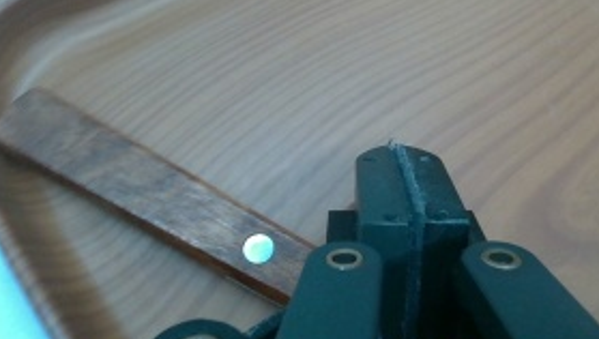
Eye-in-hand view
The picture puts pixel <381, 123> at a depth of 12.2 cm.
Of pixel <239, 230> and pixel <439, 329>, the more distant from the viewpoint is pixel <239, 230>.
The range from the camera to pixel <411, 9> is 13.5 cm.
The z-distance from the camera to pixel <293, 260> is 9.7 cm.
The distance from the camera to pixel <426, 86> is 12.7 cm.
